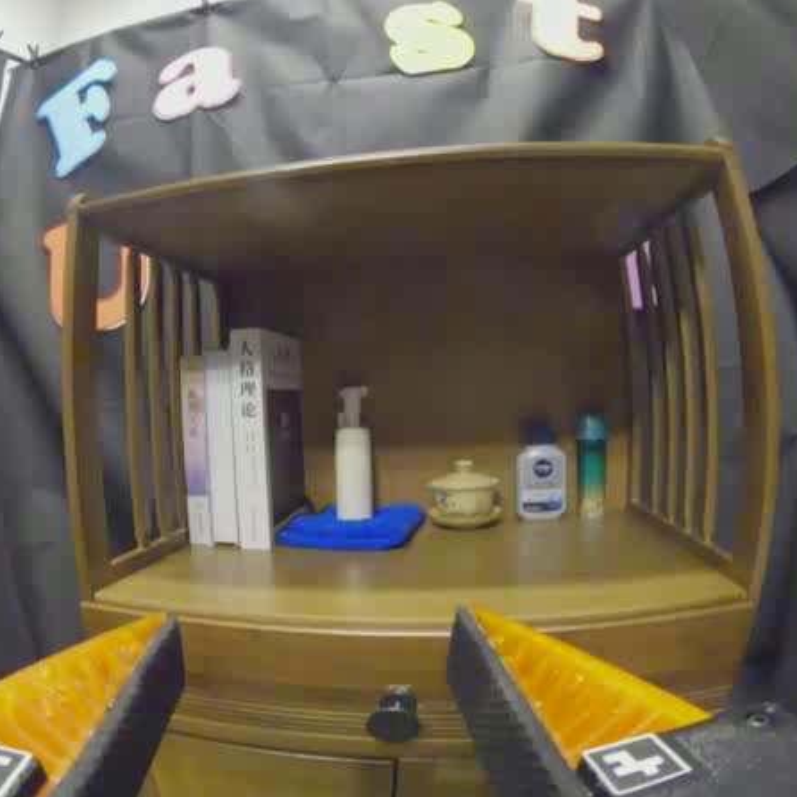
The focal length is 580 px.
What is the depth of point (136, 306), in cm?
57.3
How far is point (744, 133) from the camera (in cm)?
77.3
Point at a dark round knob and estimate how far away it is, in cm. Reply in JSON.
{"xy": [395, 726], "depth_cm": 33.0}
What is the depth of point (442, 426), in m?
0.717
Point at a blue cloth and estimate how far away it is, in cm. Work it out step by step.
Location: (315, 533)
Endpoints: (286, 527), (417, 527)
Size in the image = 417 - 286 = 131 px
True size ~ 14.3 cm
Distance = focal length * true size / size in the image = 580 * 14.3 / 131 = 63.3 cm
